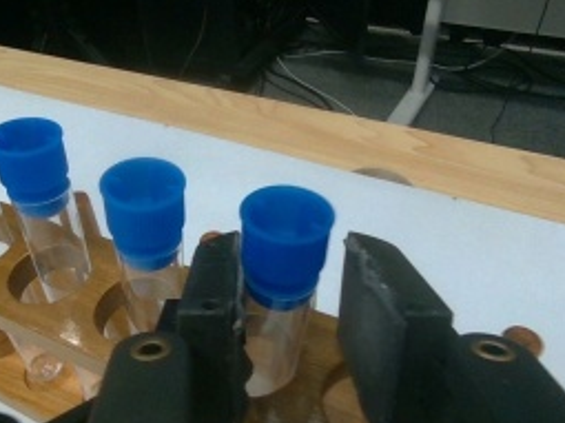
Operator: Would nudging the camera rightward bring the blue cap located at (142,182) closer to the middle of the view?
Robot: No
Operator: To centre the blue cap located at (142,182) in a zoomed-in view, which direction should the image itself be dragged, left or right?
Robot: Right
